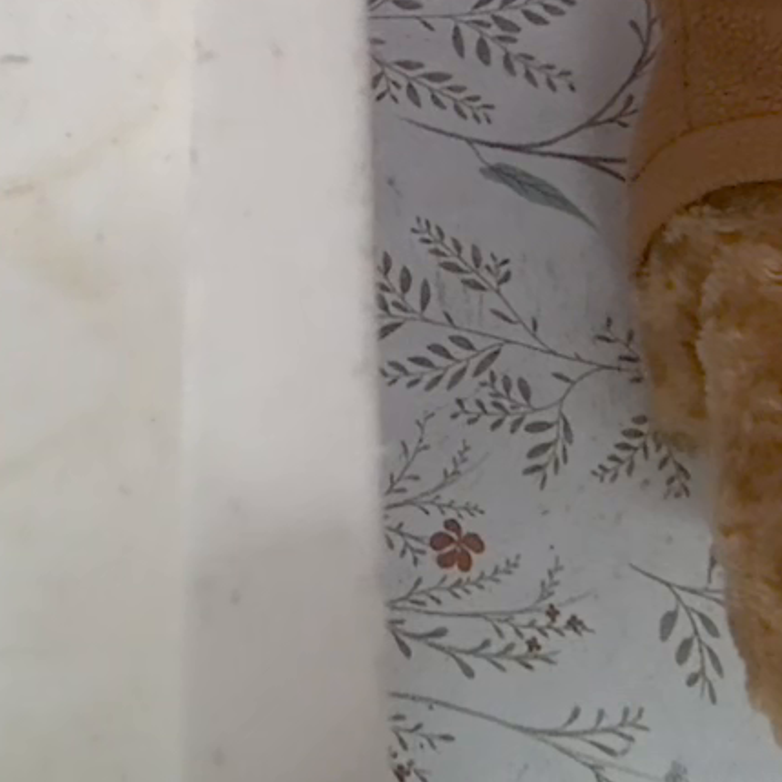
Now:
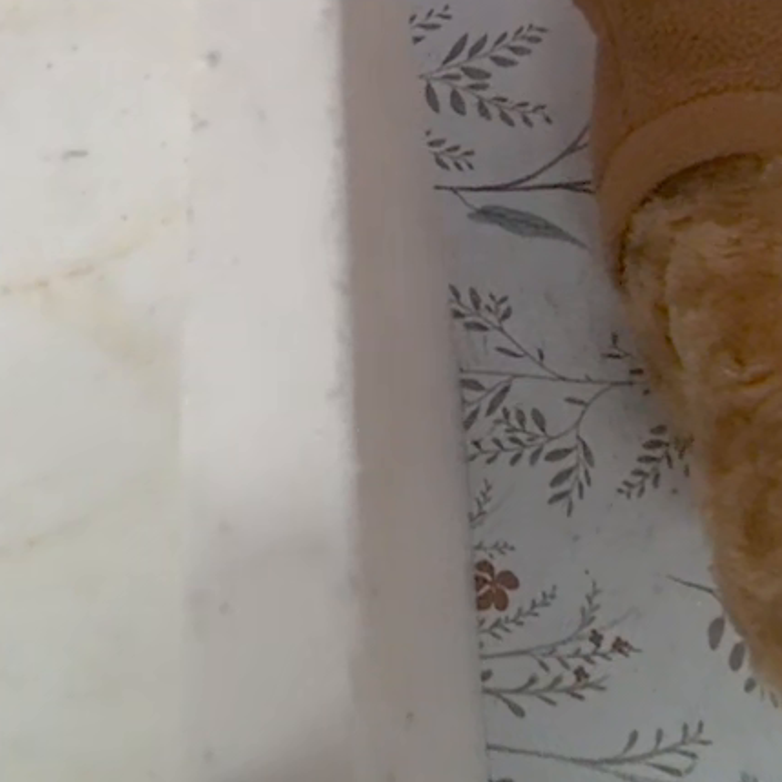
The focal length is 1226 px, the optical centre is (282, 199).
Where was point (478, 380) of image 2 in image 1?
[469, 339]
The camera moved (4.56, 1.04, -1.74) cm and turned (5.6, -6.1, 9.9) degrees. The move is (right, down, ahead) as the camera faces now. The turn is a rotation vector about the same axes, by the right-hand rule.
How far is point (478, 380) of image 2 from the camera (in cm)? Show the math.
Match in image 1: (469, 339)
Lens distortion: small, but non-square pixels can throw off triangulation
Estimated depth ≈ 38.8 cm
